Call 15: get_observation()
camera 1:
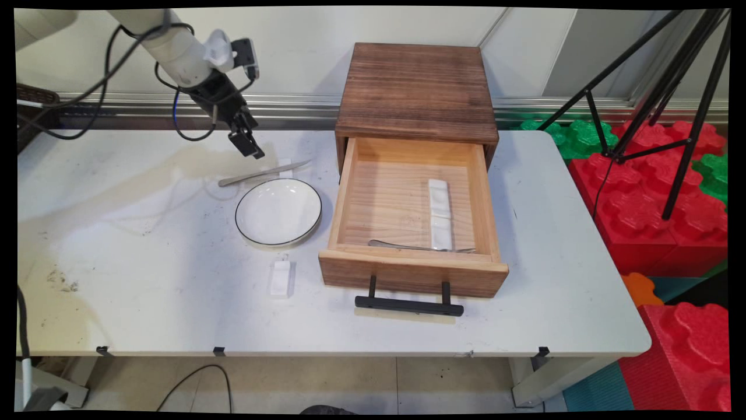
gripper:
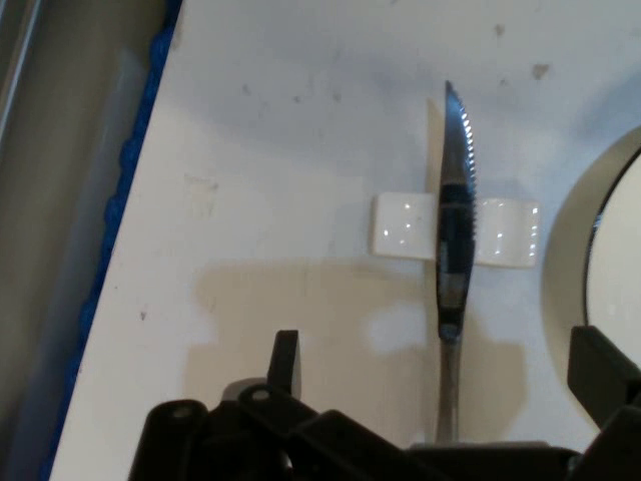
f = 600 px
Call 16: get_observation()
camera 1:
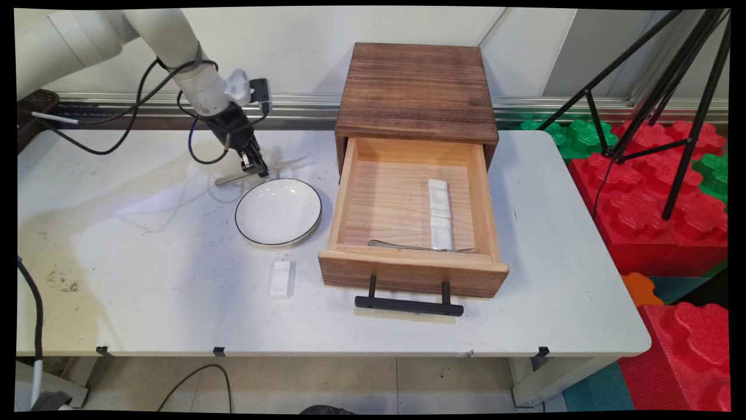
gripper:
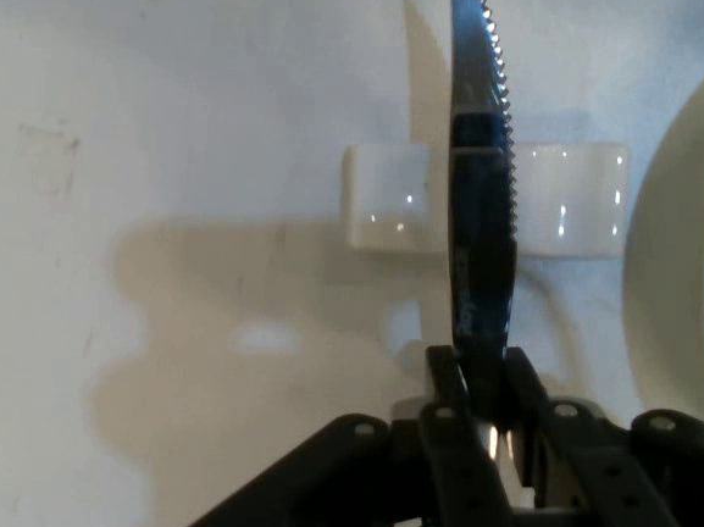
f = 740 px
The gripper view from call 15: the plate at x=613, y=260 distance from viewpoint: 261 millimetres
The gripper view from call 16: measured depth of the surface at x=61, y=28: 224 millimetres
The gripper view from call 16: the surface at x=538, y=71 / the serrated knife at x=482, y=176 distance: 70 millimetres
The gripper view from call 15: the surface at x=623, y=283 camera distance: 264 millimetres
